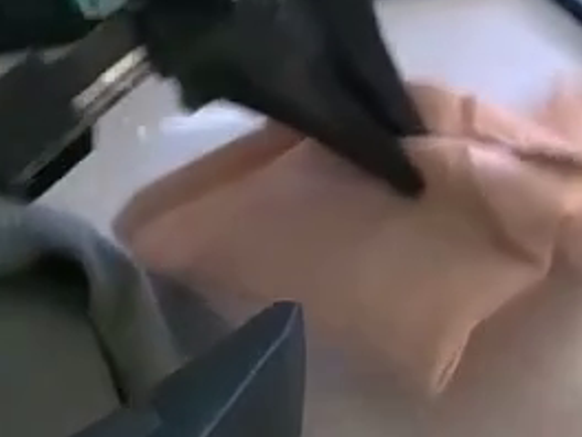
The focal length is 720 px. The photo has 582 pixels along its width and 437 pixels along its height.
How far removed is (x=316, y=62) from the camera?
20.1cm

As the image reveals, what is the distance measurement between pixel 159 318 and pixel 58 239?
3.9 centimetres

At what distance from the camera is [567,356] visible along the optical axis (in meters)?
0.292

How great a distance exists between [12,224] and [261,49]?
0.097 meters

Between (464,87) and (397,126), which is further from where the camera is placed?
(464,87)

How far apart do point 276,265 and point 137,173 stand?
189 mm

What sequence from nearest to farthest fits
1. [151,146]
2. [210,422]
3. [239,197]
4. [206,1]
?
[210,422]
[206,1]
[239,197]
[151,146]

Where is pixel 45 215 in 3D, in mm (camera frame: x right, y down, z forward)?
(-74, -1, 233)

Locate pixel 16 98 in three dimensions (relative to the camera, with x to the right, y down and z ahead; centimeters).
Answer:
(-6.7, -3.0, 18.8)

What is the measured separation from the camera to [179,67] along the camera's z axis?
0.612 feet

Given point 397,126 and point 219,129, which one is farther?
point 219,129

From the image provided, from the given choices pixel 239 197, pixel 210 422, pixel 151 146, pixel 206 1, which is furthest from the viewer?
pixel 151 146

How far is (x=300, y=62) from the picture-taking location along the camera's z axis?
19.8 cm

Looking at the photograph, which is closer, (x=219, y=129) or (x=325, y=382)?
(x=325, y=382)

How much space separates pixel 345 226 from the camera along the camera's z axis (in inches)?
8.67

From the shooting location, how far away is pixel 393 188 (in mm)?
215

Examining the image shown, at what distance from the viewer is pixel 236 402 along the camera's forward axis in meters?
0.075

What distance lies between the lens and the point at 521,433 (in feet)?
0.882

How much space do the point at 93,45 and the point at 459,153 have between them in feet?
0.334

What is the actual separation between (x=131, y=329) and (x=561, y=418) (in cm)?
16.6

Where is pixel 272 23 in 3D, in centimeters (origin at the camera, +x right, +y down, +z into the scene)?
(-0.4, -5.2, 19.3)

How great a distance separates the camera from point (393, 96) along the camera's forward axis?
0.205 meters

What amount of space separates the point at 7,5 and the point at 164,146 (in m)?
0.161
